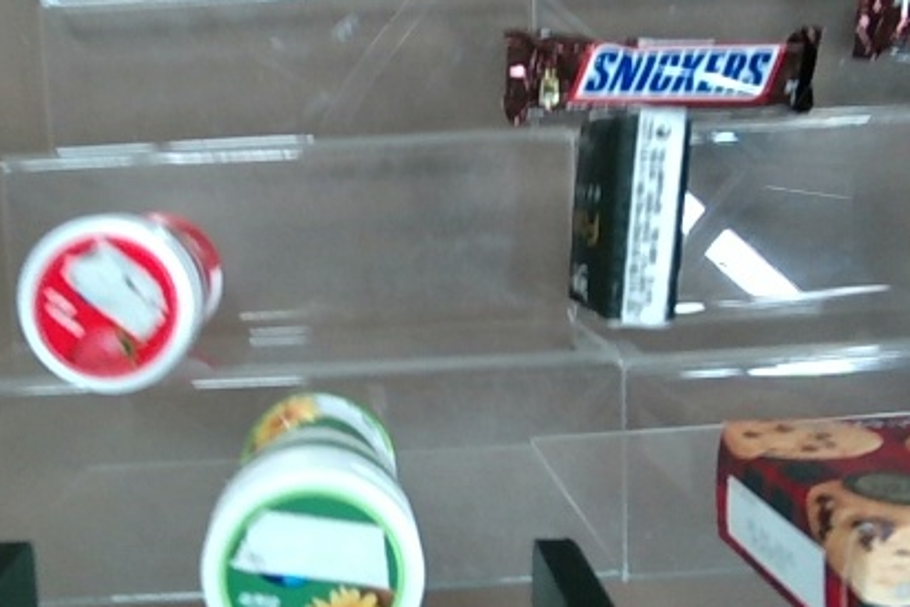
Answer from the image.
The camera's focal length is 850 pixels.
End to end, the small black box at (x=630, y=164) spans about 0.073 meters.
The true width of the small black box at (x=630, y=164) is 0.039 meters.
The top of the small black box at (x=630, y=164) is 0.144 meters above the tabletop.
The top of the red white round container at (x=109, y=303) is 0.170 meters above the tabletop.
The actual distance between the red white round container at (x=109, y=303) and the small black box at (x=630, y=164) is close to 0.178 meters.
